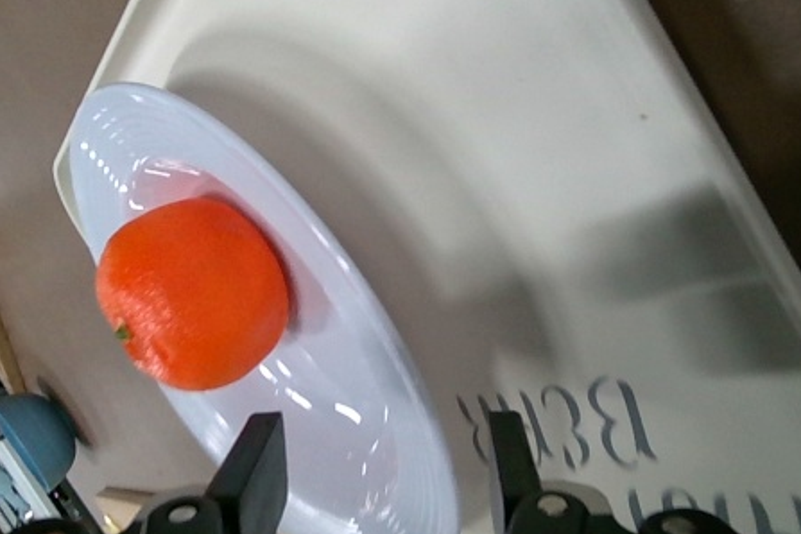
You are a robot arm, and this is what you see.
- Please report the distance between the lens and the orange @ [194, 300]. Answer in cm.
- about 24.4 cm
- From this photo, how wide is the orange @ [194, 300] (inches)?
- about 2.5 in
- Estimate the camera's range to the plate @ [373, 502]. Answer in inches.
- about 11.3 in
